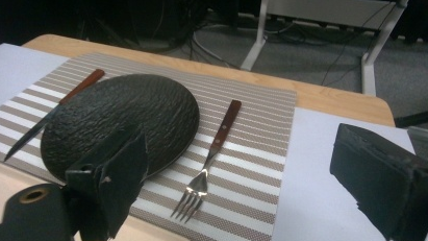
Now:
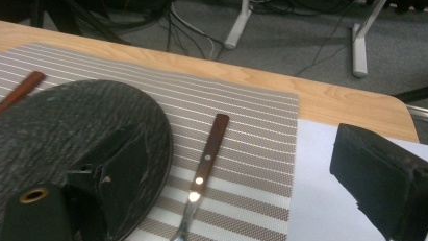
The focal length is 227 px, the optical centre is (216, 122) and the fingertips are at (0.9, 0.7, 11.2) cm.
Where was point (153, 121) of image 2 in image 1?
[184, 102]
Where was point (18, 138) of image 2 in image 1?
[82, 114]
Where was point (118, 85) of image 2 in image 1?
[159, 78]
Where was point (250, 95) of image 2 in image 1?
[258, 90]
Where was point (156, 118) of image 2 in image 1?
[187, 99]
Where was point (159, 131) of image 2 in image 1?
[189, 108]
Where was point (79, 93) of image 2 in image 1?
[131, 83]
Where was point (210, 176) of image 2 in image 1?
[225, 140]
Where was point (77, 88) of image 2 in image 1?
[130, 79]
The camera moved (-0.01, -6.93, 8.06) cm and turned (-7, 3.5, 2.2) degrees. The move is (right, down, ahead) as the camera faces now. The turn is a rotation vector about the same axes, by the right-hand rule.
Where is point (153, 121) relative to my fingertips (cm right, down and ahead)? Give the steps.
Match in image 1: (184, 102)
Lens distortion: small
Without the rotation = (184, 102) rotated by (7, -3.5, -2.2) degrees = (168, 75)
Shift in y = 75 - 121 = -46 px
Pixels from centre = 75 - 122 = -47 px
Depth = (focal length · move down - pixels from centre · move ahead) / shift = (227 · (-6.93) - (-47) · 8.06) / (-46) = (-1573.11 - (-378.82)) / (-46) = -1194.29 / (-46) = 26.0 cm
Right of the camera = (x - centre x) · depth / focal length = (153 - 216) · 26.0 / 227 = -7.2 cm
Down from the camera = (y - centre y) · depth / focal length = (121 - 122) · 26.0 / 227 = -0.1 cm
Offset = (right, down, depth) - fingertips = (-7.2, -0.1, 26.0) - (0.9, 0.7, 11.2) = (-8.1, -0.8, 14.8) cm
Would the fingertips close on that exact spot? no
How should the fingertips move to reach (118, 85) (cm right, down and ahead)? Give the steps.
Match in image 1: (159, 78)
Lens distortion: small
Without the rotation = (159, 78) rotated by (7, -3.5, -2.2) degrees = (140, 50)
Shift in y = 50 - 85 = -35 px
Pixels from centre = 50 - 122 = -72 px
Depth = (focal length · move down - pixels from centre · move ahead) / shift = (227 · (-6.93) - (-72) · 8.06) / (-35) = (-1573.11 - (-580.32)) / (-35) = -992.79 / (-35) = 28.4 cm
Right of the camera = (x - centre x) · depth / focal length = (118 - 216) · 28.4 / 227 = -12.3 cm
Down from the camera = (y - centre y) · depth / focal length = (85 - 122) · 28.4 / 227 = -4.6 cm
Offset = (right, down, depth) - fingertips = (-12.3, -4.6, 28.4) - (0.9, 0.7, 11.2) = (-13.2, -5.3, 17.2) cm
Would the fingertips close on that exact spot? no
